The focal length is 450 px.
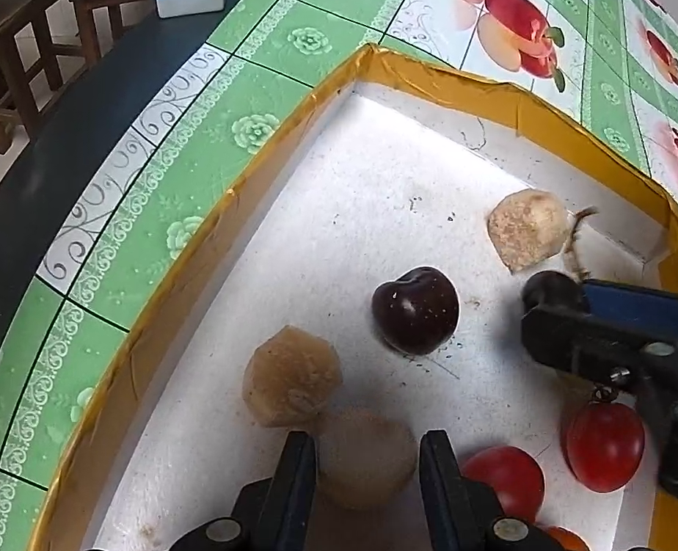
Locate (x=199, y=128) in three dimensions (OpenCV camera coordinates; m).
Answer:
(-0.058, -0.061, 0.175)

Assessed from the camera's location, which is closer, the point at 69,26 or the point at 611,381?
the point at 611,381

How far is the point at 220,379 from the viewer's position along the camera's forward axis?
0.14 metres

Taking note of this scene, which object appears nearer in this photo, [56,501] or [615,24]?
[56,501]

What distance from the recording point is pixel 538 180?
203 millimetres

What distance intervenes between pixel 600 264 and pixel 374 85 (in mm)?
140

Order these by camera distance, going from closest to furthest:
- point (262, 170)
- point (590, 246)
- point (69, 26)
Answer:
point (262, 170) < point (590, 246) < point (69, 26)

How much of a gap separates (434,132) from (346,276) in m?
0.09

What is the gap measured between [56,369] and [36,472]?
33 mm

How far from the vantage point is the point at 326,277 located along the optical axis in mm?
162

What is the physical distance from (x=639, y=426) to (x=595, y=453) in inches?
0.83

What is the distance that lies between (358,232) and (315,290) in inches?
1.18

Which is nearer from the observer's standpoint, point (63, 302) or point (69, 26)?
point (63, 302)

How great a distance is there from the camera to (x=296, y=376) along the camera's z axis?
0.12 m

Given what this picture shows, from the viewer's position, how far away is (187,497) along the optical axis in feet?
0.39

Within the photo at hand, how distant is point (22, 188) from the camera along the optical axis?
0.543 feet

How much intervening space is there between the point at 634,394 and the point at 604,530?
0.09 metres

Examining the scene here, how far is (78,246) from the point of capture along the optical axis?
0.13m

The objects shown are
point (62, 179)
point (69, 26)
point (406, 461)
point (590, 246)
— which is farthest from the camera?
point (69, 26)

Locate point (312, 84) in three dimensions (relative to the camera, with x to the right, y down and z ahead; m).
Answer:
(-0.013, -0.091, 0.201)

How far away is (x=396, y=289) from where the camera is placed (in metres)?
0.14

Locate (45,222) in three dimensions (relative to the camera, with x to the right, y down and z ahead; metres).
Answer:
(-0.122, -0.025, 0.159)

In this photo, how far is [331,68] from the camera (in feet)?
0.69
